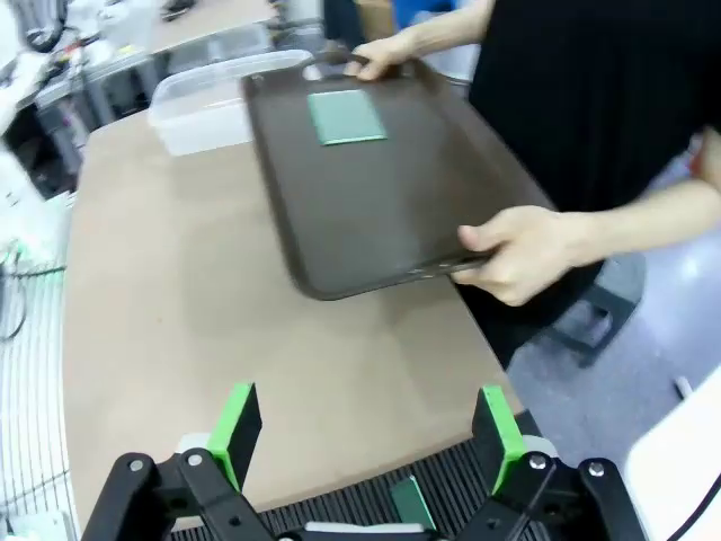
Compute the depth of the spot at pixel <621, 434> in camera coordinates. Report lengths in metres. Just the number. 1.250
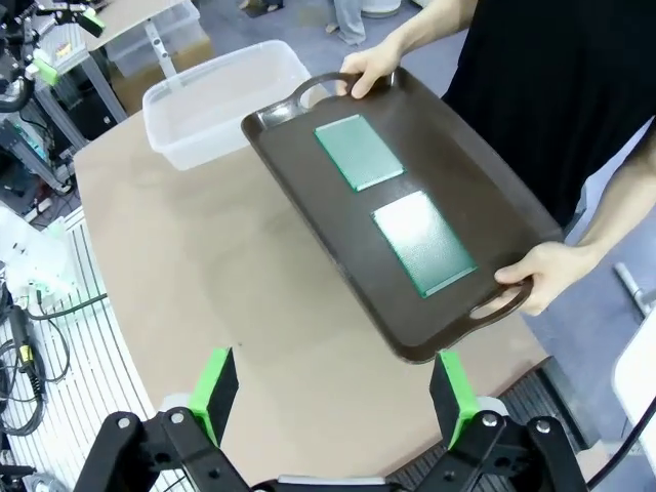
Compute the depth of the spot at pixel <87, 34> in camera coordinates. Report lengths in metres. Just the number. 1.198
